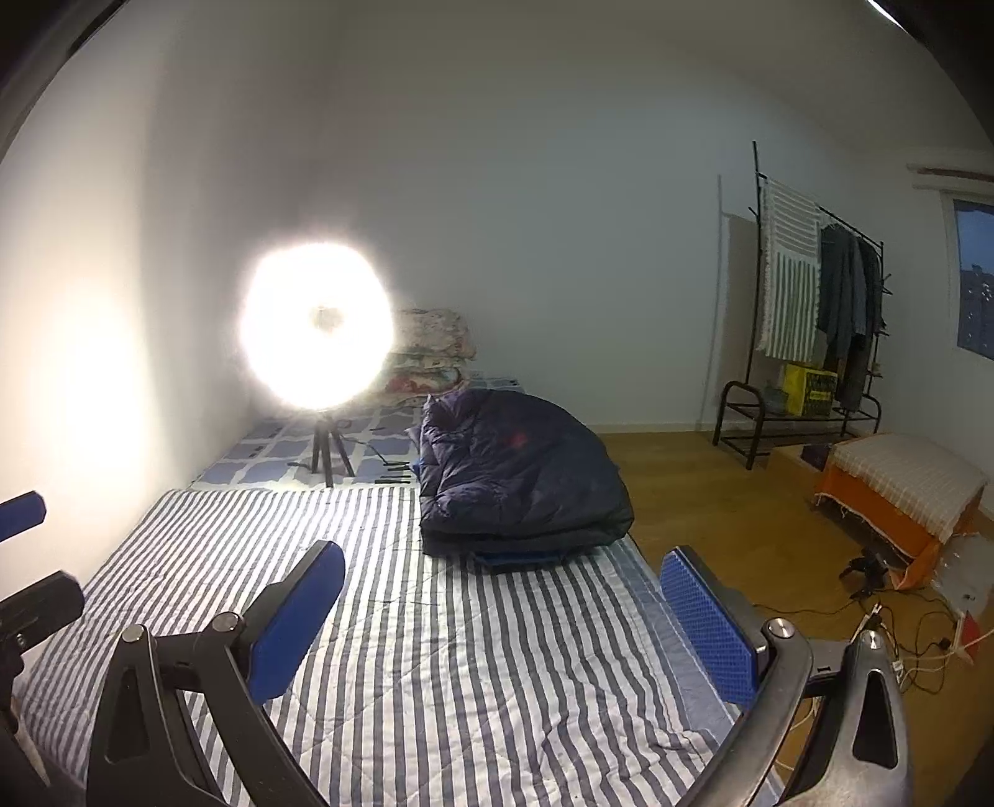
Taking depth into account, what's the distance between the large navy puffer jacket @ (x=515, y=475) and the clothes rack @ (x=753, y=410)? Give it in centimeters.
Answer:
Approximately 176.9cm
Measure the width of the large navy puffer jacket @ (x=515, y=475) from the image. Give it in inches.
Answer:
Approximately 11.1in
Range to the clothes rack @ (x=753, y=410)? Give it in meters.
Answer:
Approximately 1.684m
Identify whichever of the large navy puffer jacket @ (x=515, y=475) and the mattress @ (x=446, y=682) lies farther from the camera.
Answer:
The large navy puffer jacket
